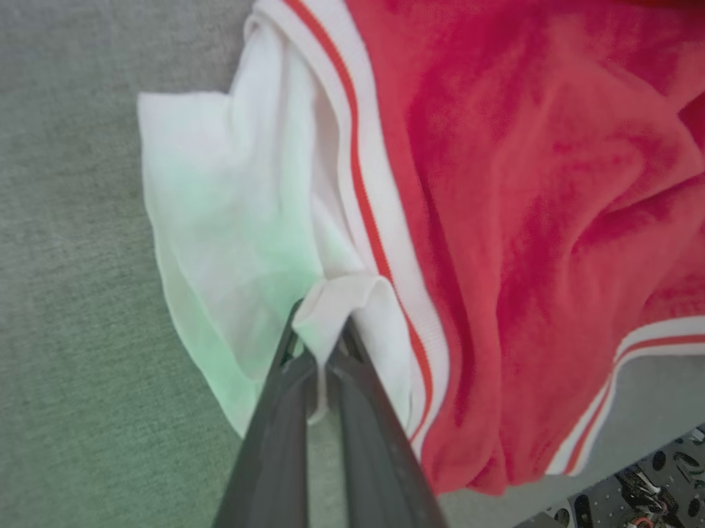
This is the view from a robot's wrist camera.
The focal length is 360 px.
Prompt: Compute the depth of the spot at (x=522, y=387) in camera coordinates. Tell me briefly.
Response: Roughly 157 millimeters.

Prompt: Which sits further from the lens, the spot at (x=652, y=370) or the spot at (x=110, y=275)? Tell me briefly.
Response: My answer is the spot at (x=652, y=370).

Prompt: Tell me how far into the scene the spot at (x=164, y=386) sits, measured from the camera. Tell me briefly.
Response: 108 millimeters from the camera.

